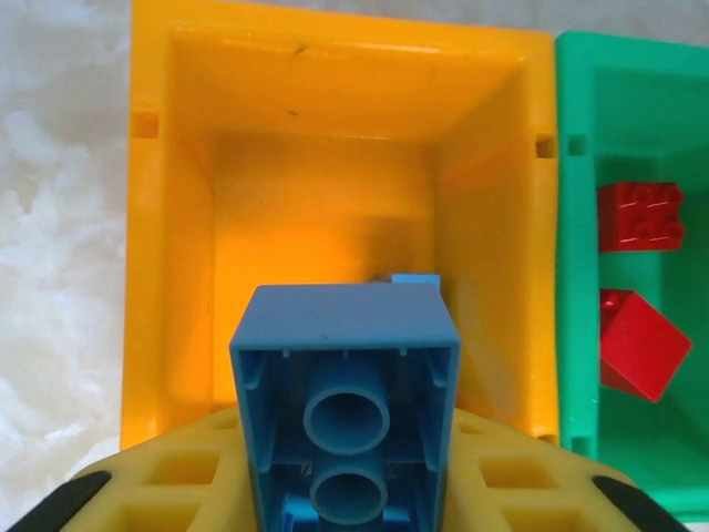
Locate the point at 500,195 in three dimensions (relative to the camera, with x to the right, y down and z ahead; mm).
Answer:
(49, -24, 139)

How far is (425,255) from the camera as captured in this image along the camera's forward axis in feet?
0.650

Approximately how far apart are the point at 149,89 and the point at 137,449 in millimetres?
86

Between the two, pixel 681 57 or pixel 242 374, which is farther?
pixel 681 57

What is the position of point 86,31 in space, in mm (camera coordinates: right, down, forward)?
(-109, -100, 180)

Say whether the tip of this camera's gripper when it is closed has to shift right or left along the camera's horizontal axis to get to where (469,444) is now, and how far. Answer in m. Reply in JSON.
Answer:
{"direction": "right", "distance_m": 0.020}

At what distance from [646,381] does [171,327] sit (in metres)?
0.186

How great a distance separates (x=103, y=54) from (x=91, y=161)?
0.149ft

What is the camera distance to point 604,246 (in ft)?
0.670

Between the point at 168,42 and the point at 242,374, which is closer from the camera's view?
the point at 242,374

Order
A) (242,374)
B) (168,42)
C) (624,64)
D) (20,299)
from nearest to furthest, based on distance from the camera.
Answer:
(242,374), (168,42), (624,64), (20,299)

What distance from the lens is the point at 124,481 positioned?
0.200 feet

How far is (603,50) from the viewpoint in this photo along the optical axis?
0.130m

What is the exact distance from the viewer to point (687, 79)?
0.455ft

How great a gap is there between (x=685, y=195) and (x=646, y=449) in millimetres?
122

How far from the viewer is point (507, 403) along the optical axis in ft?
0.438

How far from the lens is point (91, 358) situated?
18.0 cm

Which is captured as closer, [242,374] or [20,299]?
[242,374]

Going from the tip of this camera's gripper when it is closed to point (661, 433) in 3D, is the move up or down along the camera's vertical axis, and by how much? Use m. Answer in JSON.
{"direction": "down", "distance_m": 0.047}

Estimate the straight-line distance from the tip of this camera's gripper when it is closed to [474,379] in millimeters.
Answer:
75

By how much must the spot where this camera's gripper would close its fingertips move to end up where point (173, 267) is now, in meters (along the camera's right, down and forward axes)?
(-0.048, -0.035, 0.025)

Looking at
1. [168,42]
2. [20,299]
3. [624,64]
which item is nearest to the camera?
[168,42]

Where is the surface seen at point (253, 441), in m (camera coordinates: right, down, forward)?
(-0.014, 0.026, 0.065)

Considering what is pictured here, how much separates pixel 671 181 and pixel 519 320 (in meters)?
0.150

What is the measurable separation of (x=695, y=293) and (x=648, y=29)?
0.137 metres

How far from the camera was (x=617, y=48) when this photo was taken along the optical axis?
0.431ft

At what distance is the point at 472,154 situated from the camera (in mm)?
158
